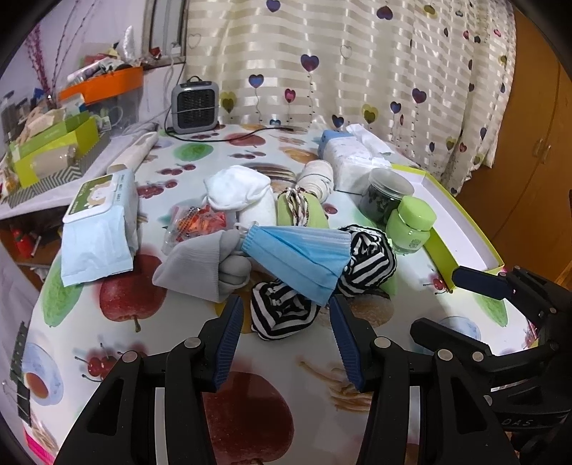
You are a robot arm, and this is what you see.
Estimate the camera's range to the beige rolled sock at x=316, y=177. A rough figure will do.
27 centimeters or so.
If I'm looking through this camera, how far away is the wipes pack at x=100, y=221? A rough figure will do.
The camera is 15 centimeters from the wipes pack at x=100, y=221.
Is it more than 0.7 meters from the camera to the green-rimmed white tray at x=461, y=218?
No.
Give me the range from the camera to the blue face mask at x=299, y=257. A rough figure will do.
Its depth is about 16 centimeters.
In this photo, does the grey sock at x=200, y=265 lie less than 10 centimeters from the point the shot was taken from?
No.
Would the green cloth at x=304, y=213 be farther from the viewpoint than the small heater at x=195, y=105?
No.
